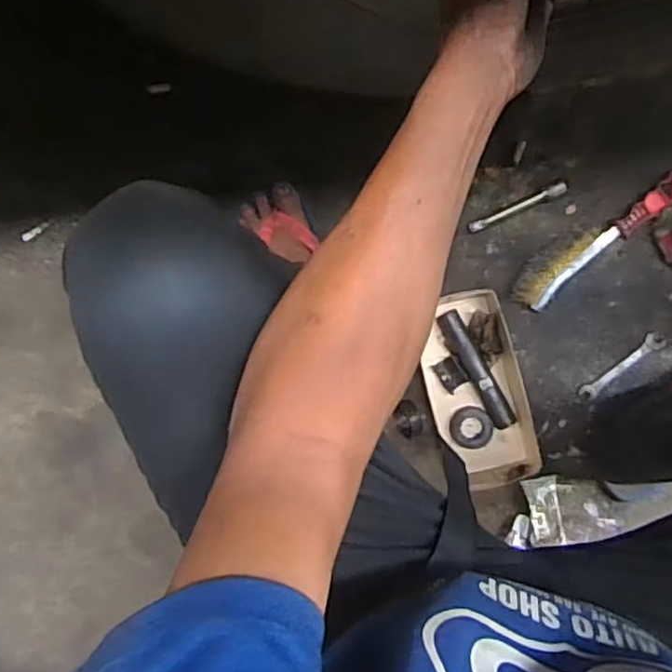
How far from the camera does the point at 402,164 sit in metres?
0.36

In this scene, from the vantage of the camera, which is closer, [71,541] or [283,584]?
[283,584]

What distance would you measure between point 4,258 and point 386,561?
65.3 cm

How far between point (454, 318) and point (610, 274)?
20.0 cm

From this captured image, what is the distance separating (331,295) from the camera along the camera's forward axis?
13.51 inches

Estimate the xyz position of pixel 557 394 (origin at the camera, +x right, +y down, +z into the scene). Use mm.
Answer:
(274, 72, 809)

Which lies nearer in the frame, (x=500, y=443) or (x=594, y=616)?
(x=594, y=616)

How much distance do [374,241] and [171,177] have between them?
584 mm

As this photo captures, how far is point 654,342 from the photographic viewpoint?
0.80 meters

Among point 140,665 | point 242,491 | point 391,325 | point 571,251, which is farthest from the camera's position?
point 571,251

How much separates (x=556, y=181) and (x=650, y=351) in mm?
237

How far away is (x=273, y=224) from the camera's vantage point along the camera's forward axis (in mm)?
789

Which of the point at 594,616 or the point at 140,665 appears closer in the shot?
the point at 140,665

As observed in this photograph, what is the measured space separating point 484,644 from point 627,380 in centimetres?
54.8

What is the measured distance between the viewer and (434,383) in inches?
31.70

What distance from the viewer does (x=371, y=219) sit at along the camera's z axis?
35.7 cm

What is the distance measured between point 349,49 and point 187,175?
0.36 meters

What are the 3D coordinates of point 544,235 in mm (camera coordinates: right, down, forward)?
(258, -125, 806)

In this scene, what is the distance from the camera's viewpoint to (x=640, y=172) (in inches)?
30.98

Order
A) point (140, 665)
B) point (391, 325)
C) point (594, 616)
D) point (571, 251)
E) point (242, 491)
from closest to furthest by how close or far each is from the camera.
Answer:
point (140, 665) < point (242, 491) < point (391, 325) < point (594, 616) < point (571, 251)

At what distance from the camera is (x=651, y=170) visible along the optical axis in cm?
78.6

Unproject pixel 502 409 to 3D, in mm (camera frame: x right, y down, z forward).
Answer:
(200, 88, 784)

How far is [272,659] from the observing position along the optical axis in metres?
0.24
